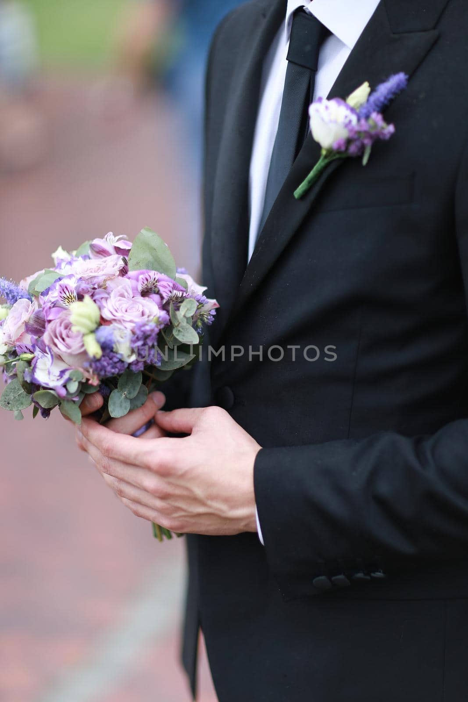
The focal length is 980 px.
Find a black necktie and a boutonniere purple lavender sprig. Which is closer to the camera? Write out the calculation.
Black necktie: at (294, 101), depth ≈ 85.2 cm
Boutonniere purple lavender sprig: at (350, 125), depth ≈ 74.9 cm
Depths: 74.9 < 85.2
Closer: boutonniere purple lavender sprig
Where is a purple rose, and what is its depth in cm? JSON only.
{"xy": [127, 305], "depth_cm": 78.4}
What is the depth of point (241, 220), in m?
0.902
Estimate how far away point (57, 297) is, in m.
0.796
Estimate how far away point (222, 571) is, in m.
0.903
